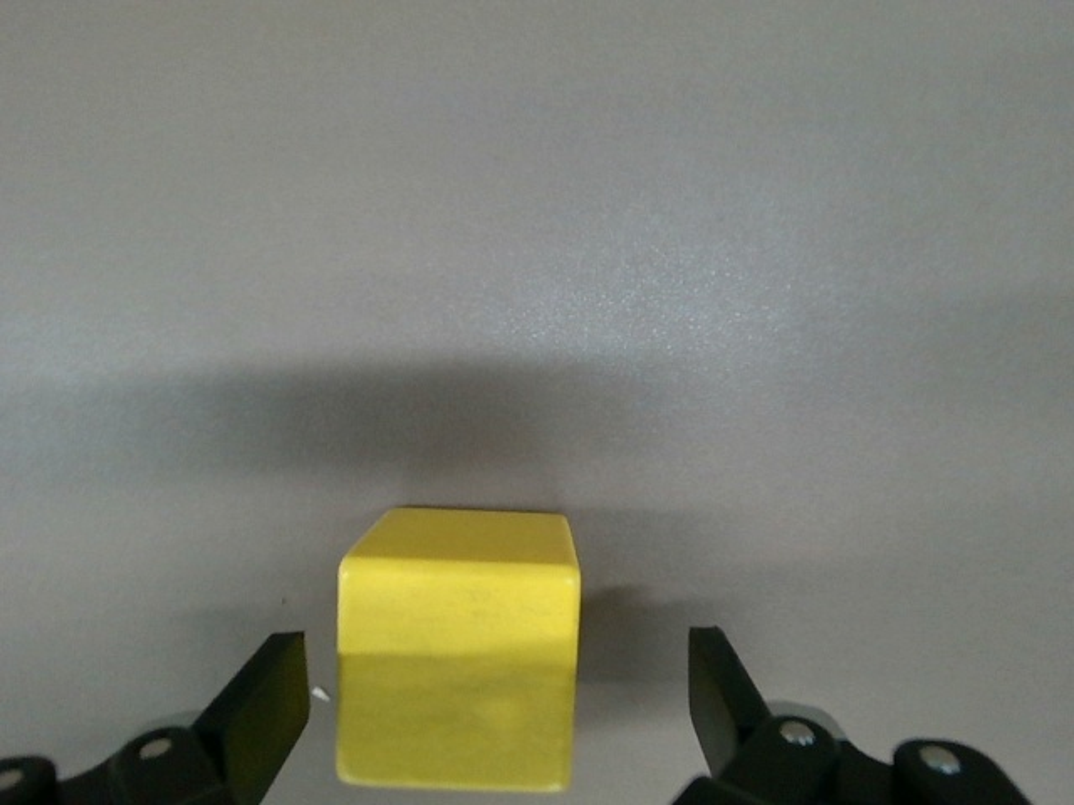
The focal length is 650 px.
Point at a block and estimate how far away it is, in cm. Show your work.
Pixel: (460, 602)
Edge pixels: (338, 644), (576, 654)
Span in pixels = √((576 − 338)² + (654 − 644)²) = 238 px
Real span ≈ 5.1 cm
Distance = focal length × real span ÷ span in pixels = 650 × 5.1 ÷ 238 = 13.9 cm
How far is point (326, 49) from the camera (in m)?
0.173
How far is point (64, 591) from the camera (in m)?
0.182
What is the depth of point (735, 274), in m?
0.178
